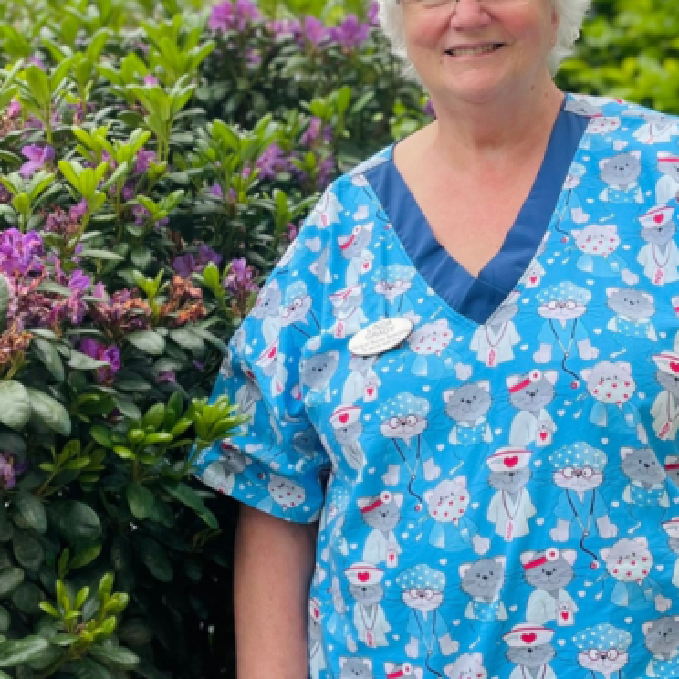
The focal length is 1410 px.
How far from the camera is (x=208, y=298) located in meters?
2.20

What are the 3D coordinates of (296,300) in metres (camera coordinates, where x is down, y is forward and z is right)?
(-0.06, 2.00, -0.06)

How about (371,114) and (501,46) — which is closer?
(501,46)

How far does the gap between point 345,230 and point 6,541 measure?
25.0 inches

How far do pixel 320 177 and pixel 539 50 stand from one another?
2.50ft

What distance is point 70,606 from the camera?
1.84m

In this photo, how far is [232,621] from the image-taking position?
7.69ft

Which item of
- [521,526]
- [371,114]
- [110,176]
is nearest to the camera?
[521,526]

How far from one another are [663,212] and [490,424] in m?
0.37

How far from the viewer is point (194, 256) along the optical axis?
2.26m

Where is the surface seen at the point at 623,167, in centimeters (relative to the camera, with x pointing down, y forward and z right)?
(-23, 191, 38)

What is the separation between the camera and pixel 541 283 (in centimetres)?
183

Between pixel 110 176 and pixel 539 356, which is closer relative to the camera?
pixel 539 356

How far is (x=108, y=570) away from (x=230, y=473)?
0.73 ft

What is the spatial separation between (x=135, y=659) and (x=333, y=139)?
1.29 meters

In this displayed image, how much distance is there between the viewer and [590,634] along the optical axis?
1763 mm

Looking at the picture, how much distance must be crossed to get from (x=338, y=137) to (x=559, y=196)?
0.99 meters

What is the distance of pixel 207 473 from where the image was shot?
199 cm

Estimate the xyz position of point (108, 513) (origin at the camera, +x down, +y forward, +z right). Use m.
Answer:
(0.25, 2.01, -0.33)

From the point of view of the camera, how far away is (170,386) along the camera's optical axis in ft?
6.77

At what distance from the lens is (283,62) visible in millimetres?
2999

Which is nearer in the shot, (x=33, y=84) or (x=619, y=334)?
(x=619, y=334)

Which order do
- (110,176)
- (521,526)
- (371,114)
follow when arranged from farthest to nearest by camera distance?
1. (371,114)
2. (110,176)
3. (521,526)
